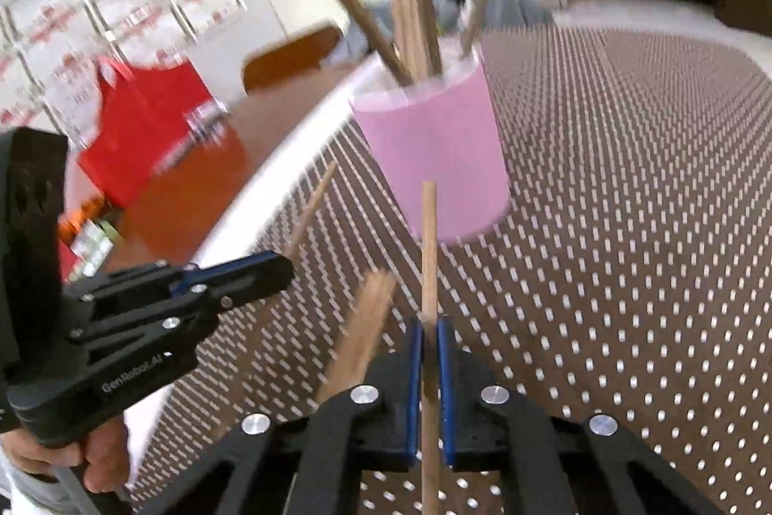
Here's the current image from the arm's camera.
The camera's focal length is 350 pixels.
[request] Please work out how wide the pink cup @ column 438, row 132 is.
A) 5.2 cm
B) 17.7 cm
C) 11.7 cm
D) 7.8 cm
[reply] D
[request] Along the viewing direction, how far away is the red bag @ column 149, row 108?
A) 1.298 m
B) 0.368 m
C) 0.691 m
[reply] C
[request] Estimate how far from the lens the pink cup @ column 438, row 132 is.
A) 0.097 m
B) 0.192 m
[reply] B
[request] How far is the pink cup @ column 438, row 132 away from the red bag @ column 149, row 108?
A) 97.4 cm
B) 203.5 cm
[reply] A
